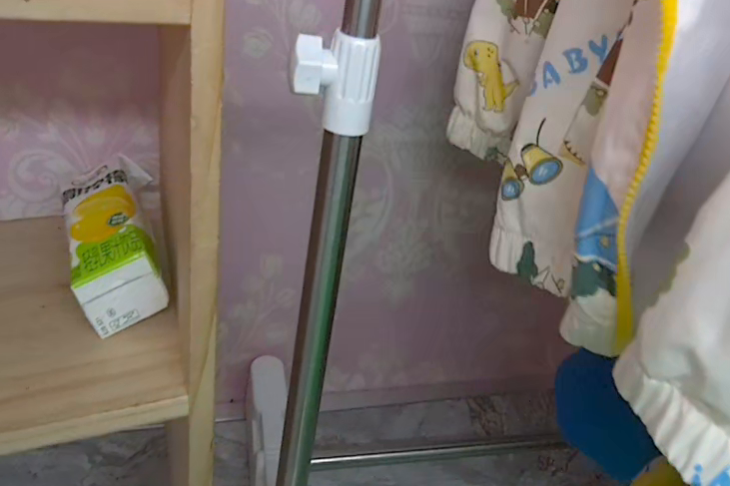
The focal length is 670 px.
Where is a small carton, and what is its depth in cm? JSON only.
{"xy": [120, 291], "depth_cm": 39.8}
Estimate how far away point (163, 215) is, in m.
0.487
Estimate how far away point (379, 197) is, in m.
0.644
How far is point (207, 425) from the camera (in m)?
0.391
